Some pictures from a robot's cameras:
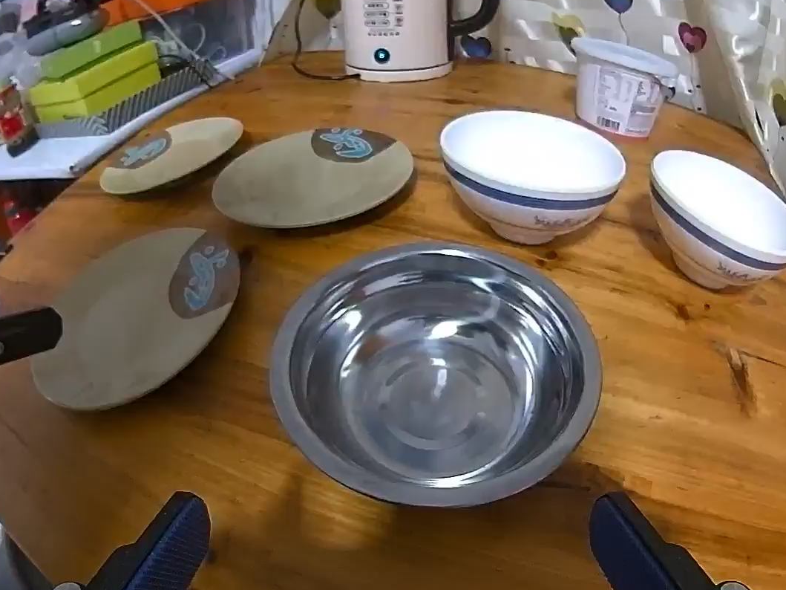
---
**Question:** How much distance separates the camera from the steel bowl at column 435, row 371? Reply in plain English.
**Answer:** The depth is 21.0 cm.

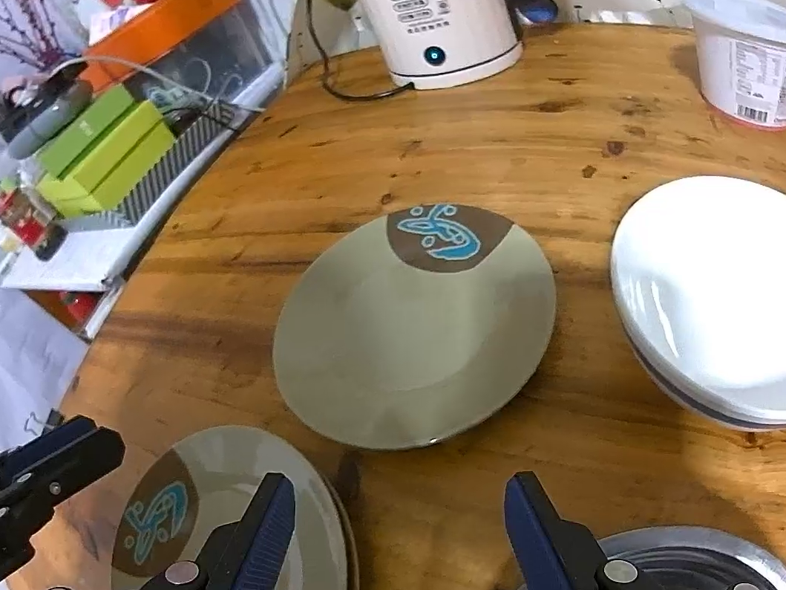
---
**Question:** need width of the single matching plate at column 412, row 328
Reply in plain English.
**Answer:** Just about 14.8 cm.

